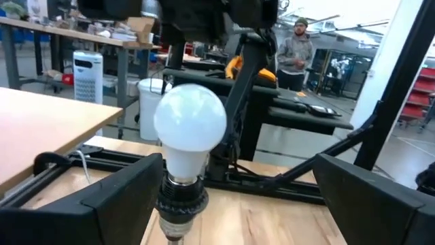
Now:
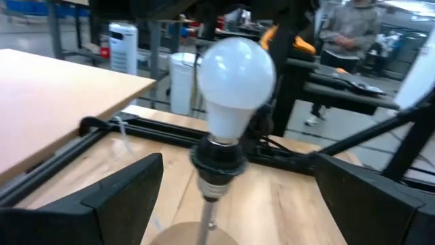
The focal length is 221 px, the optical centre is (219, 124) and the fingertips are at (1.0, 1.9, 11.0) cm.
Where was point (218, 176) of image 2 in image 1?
[179, 216]
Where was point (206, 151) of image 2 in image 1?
[166, 192]
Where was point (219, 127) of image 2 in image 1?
[178, 168]
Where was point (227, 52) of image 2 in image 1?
[181, 99]
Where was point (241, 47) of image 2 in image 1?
[195, 94]
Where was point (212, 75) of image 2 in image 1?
[167, 121]
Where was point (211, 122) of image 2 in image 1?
[169, 164]
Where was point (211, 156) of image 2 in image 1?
[171, 197]
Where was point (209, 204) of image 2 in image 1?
[172, 242]
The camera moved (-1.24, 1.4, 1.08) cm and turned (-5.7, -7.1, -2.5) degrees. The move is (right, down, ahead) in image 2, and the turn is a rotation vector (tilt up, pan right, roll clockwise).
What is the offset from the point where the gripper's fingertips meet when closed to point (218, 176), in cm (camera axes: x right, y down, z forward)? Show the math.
In image 1: (179, 216)
Lens distortion: small
Corrected for the turn = (179, 216) rotated by (5.7, 7.1, 2.5) degrees = (204, 189)
Parallax in x = 204 − 218 = -14 px
Pixels from centre = 204 − 219 = -15 px
Depth = (focal length × move right − pixels from centre × move ahead) ÷ parallax = (221 × (-1.24) − (-15) × 1.08) ÷ (-14) = (-274.04 − (-16.2)) ÷ (-14) = -257.84 ÷ (-14) = 18.4 cm
Right of the camera = (x − centre x) × depth ÷ focal length = (218 − 219) × 18.4 ÷ 221 = -0.1 cm
Down from the camera = (y − centre y) × depth ÷ focal length = (176 − 124) × 18.4 ÷ 221 = 4.3 cm
Offset = (right, down, depth) − fingertips = (-0.1, 4.3, 18.4) − (1.0, 1.9, 11.0) = (-1.1, 2.4, 7.4) cm
Would closing now pinch that exact spot? no
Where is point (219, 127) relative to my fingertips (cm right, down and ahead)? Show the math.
In image 1: (178, 168)
Lens distortion: small
Corrected for the turn = (178, 168) rotated by (5.7, 7.1, 2.5) degrees = (205, 144)
Parallax in y = 144 − 127 = 17 px
Pixels from centre = 144 − 124 = 20 px
Depth = (focal length × move down − pixels from centre × move ahead) ÷ parallax = (221 × 1.4 − 20 × 1.08) ÷ 17 = (309.4 − 21.6) ÷ 17 = 287.8 ÷ 17 = 16.9 cm
Right of the camera = (x − centre x) × depth ÷ focal length = (219 − 219) × 16.9 ÷ 221 = 0.0 cm
Down from the camera = (y − centre y) × depth ÷ focal length = (127 − 124) × 16.9 ÷ 221 = 0.2 cm
Offset = (right, down, depth) − fingertips = (0.0, 0.2, 16.9) − (1.0, 1.9, 11.0) = (-1.0, -1.7, 5.9) cm
Would closing now pinch that exact spot? no
